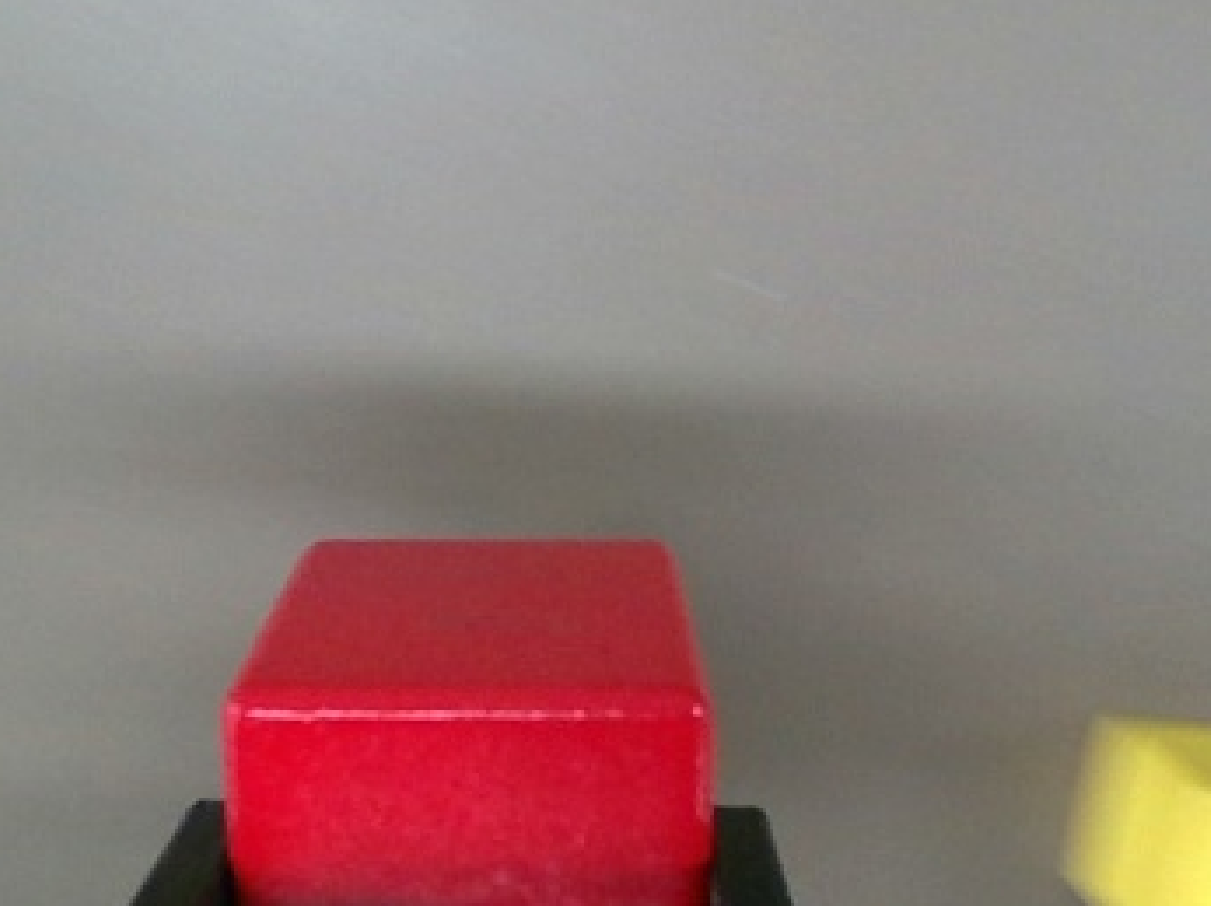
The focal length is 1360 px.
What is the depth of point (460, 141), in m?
0.331
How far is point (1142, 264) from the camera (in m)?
0.353
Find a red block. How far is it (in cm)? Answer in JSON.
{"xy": [467, 725], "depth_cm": 13.8}
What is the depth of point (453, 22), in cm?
32.6
